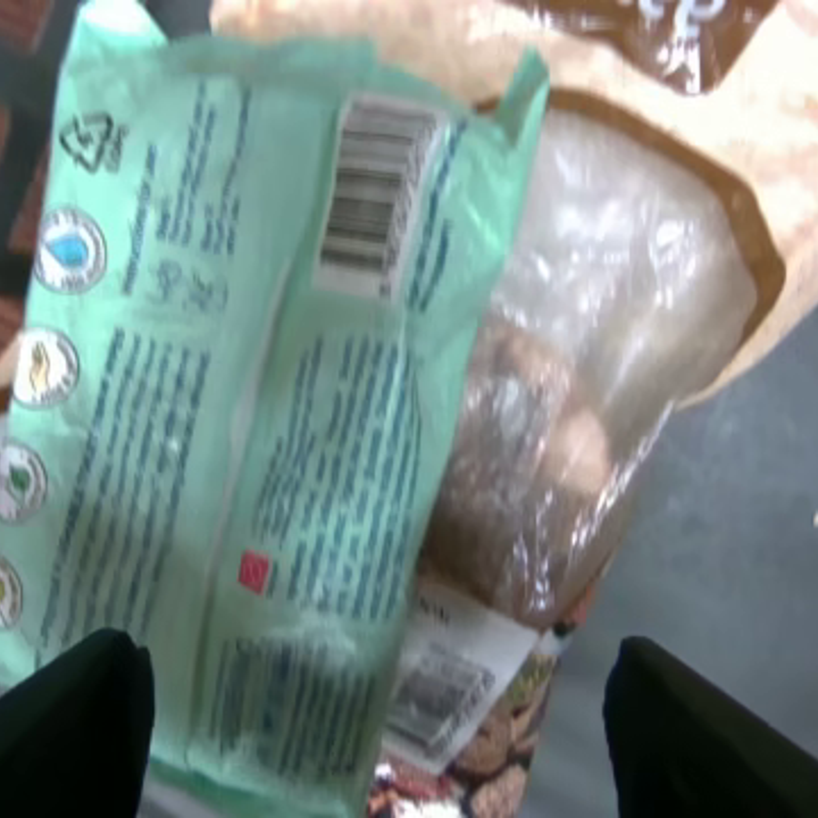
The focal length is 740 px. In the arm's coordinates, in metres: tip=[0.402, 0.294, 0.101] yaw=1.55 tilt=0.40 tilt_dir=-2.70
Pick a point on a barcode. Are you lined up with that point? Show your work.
Barcode: at (391, 128)
Spot straight below the gripper: (381, 630)
Gap right in the image ≈ 0.001 m
Gap up in the image ≈ 0.071 m
Image right, in the arm's axes = (cos(yaw), sin(yaw)) = (cos(1.55), sin(1.55)) = (0.021, 1.000)
Image up, in the arm's axes = (-sin(yaw), cos(yaw)) = (-1.000, 0.021)
Move = gap right × image right + gap up × image up = 0.001 × (0.021, 1.000) + 0.071 × (-1.000, 0.021) = (-0.071, 0.002) m
Goal = tip + move = (0.402, 0.294) + (-0.071, 0.002) = (0.331, 0.296) m
Length of the move = √((-0.071)² + 0.002²) = 0.071 m
Lined up (within 0.02 m)? 0.071 ≥ 0.02, so no
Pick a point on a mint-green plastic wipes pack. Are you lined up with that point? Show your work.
Mint-green plastic wipes pack: at (285, 194)
Spot straight below the gripper: (381, 630)
Gap right in the image ≈ -0.015 m
Gap up in the image ≈ 0.063 m
Image right, in the arm's axes = (cos(yaw), sin(yaw)) = (cos(1.55), sin(1.55)) = (0.021, 1.000)
Image up, in the arm's axes = (-sin(yaw), cos(yaw)) = (-1.000, 0.021)
Move = gap right × image right + gap up × image up = -0.015 × (0.021, 1.000) + 0.063 × (-1.000, 0.021) = (-0.063, -0.014) m
Goal = tip + move = (0.402, 0.294) + (-0.063, -0.014) = (0.339, 0.280) m
Length of the move = √((-0.063)² + (-0.014)²) = 0.065 m
Lined up (within 0.02 m)? 0.065 ≥ 0.02, so no
